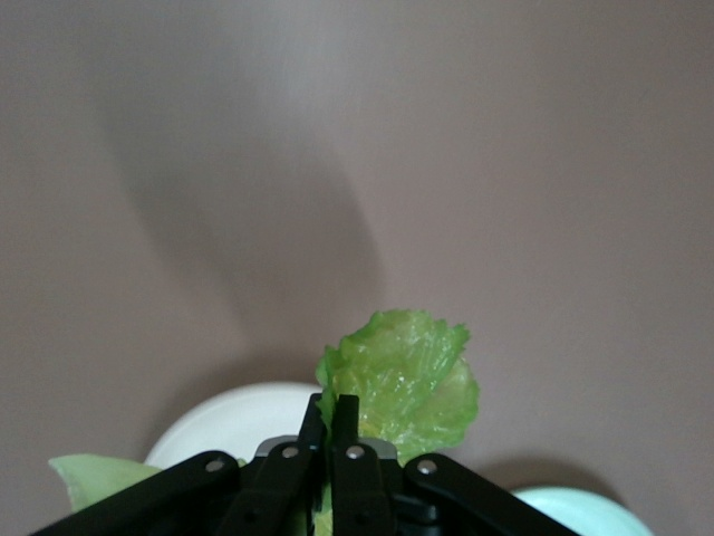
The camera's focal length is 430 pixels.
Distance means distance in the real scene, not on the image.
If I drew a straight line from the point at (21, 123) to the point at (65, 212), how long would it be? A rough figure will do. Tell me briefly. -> Roughly 70 millimetres.
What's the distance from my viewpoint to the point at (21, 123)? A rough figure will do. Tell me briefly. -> Depth: 314 millimetres.
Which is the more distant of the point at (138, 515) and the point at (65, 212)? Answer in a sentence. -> The point at (65, 212) is further away.
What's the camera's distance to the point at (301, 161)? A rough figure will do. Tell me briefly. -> 322 millimetres or so.
